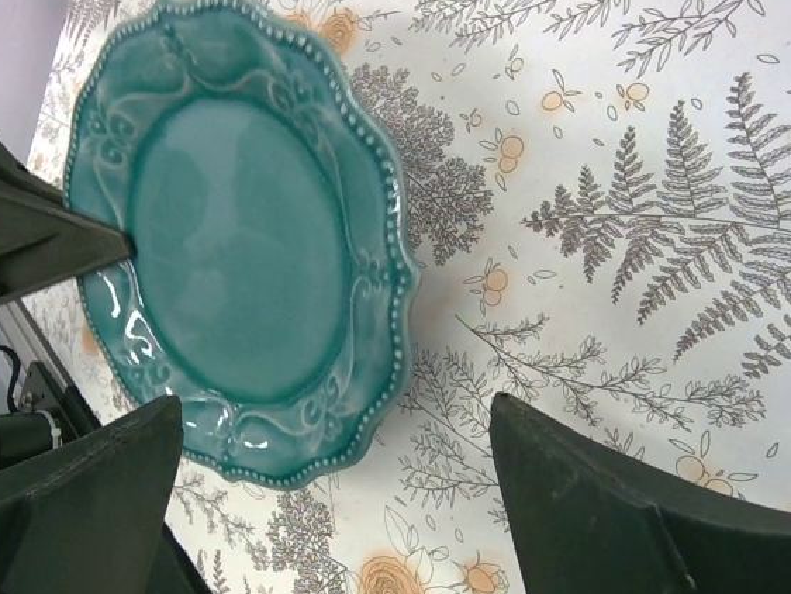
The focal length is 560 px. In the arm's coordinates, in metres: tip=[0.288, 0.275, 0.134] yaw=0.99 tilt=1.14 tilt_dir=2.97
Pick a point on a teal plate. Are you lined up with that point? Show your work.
Teal plate: pixel (225, 147)
Spot straight below the gripper: (518, 405)
Offset right in the picture: about -0.082 m
Offset up in the picture: about 0.107 m
Picture right, in the arm's axes = (cos(yaw), sin(yaw)) = (cos(0.99), sin(0.99)) = (0.549, 0.836)
Picture up, in the arm's axes = (-sin(yaw), cos(yaw)) = (-0.836, 0.549)
Move = offset right * picture right + offset up * picture up = -0.082 * (0.549, 0.836) + 0.107 * (-0.836, 0.549) = (-0.134, -0.010) m
Target = tip + move = (0.288, 0.275) + (-0.134, -0.010) = (0.154, 0.265) m
Length of the move = sqrt((-0.134)^2 + (-0.010)^2) = 0.134 m
Lined up (within 0.02 m)? 0.134 >= 0.02, so no
